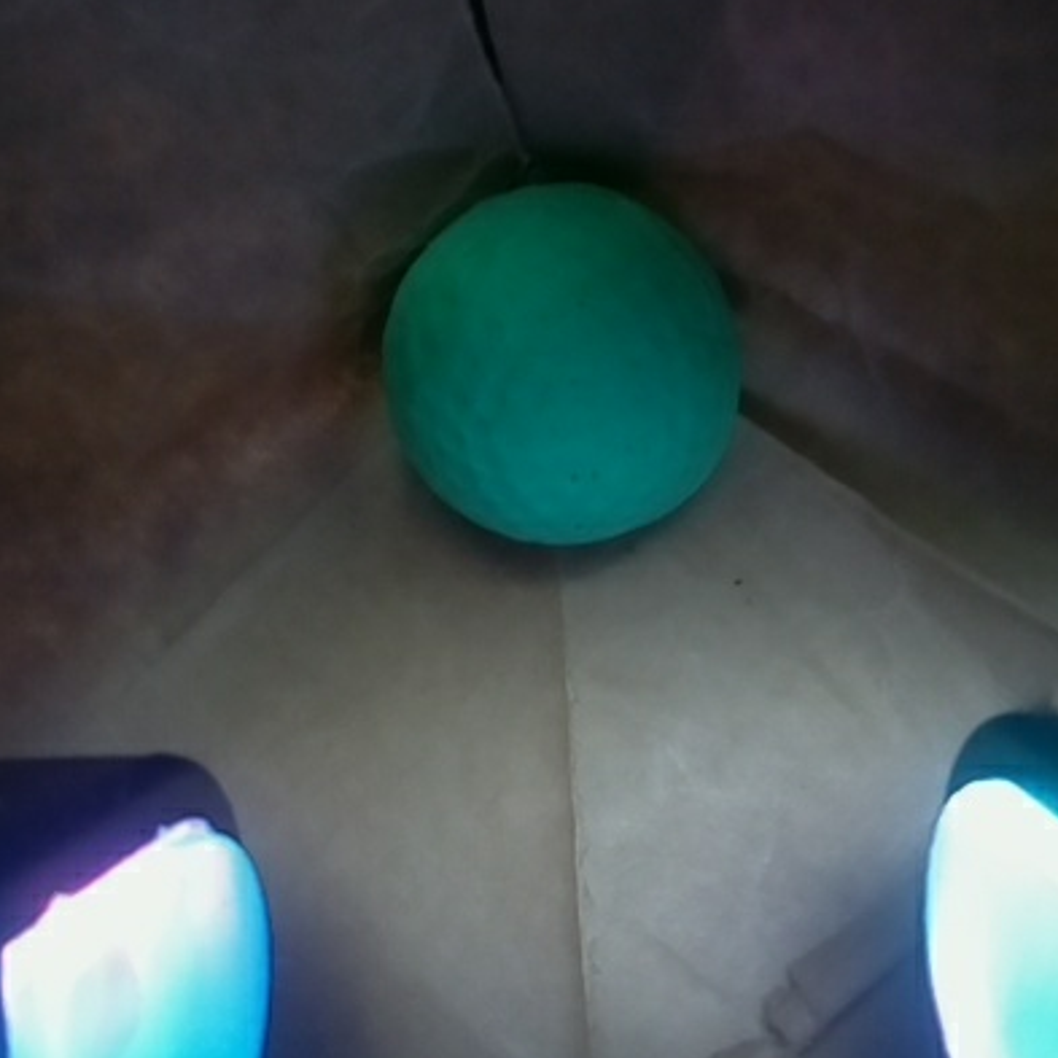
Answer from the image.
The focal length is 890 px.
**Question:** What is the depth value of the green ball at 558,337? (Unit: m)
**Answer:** I'd say 0.091 m.

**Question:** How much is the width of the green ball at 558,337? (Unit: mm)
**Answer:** I'd say 39 mm.

